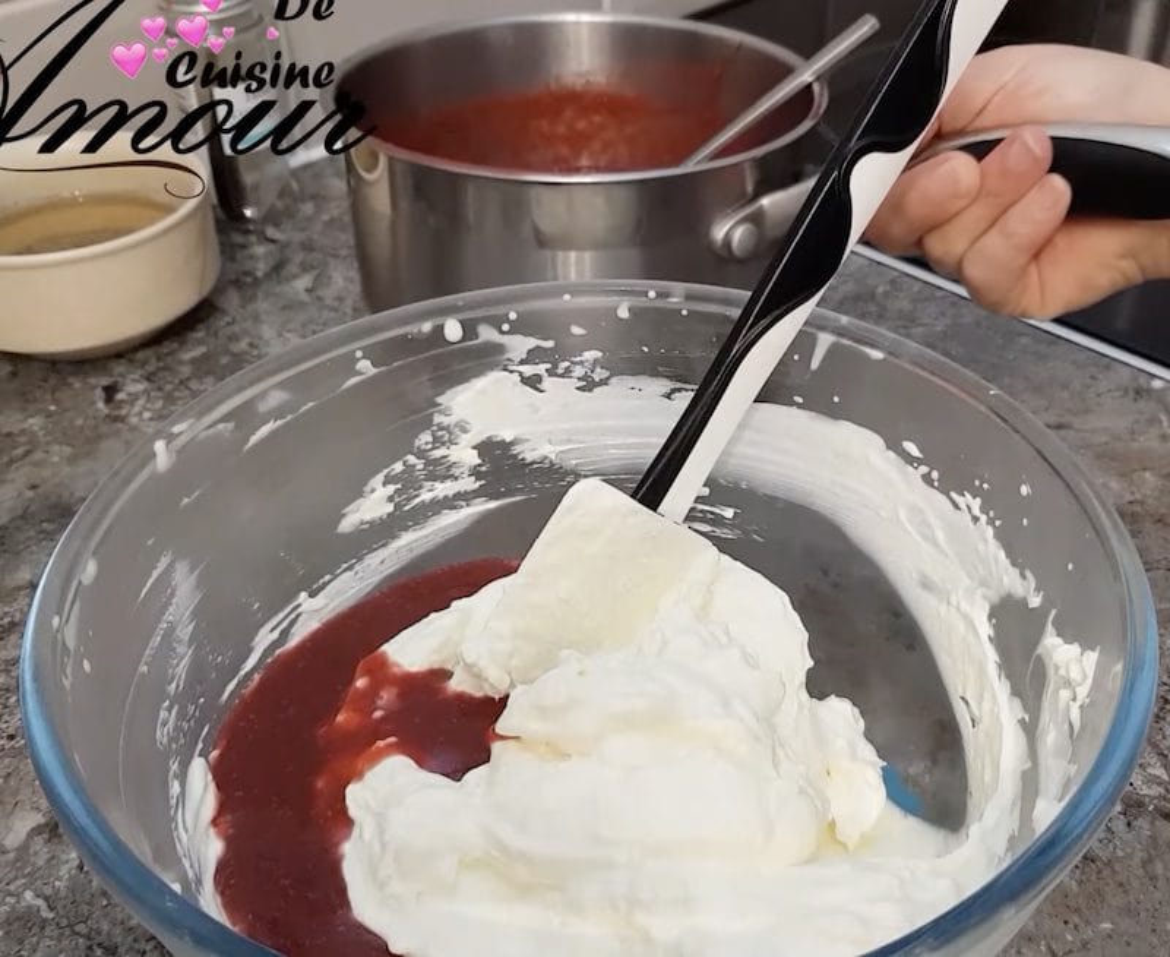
For my depth test, please say which of the stainless steel pot seen at 569,211 and the metal rim of pot seen at 582,19 is the farther object. Tell me briefly. Answer: The metal rim of pot is the more distant one.
whats closer to the camera the point at 263,823 or the point at 34,428
Tell me briefly. Answer: Closer: the point at 263,823
What's the distance from my viewpoint to the point at 803,435, in centimetres? Tell me briefly. Answer: Roughly 68.5 cm from the viewpoint.
Can you estimate how far the metal rim of pot seen at 582,19 is from the stainless steel pot seen at 569,211, in centimetres? Tell me briefly. Answer: Estimated: 15.9 cm.
Please give distance of the point at 263,823 from the point at 34,428. Give it in centimetres. Tell me briefly. Answer: Somewhere around 25.1 cm.
Please compute the straight-line distance between the point at 803,435 and the point at 955,531. Give it in centimetres. Tell me briefly. Answer: It comes to 6.7 cm.
From this vantage point, how far off is the point at 955,531, in centimetres? Tell me briefly. Answer: Roughly 65.1 cm.
